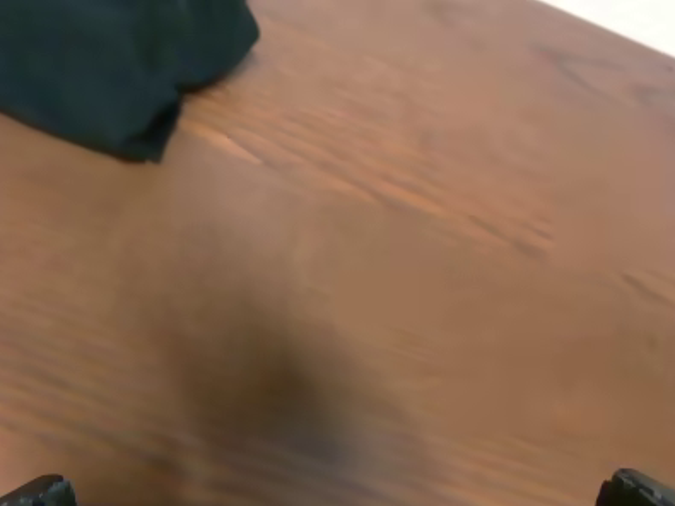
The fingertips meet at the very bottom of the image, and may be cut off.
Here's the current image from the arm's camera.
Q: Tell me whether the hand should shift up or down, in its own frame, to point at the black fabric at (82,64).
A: Move the gripper up.
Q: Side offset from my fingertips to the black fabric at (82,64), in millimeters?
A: 127mm to the left, roughly.
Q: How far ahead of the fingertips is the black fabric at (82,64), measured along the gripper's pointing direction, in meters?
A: 0.226m forward.
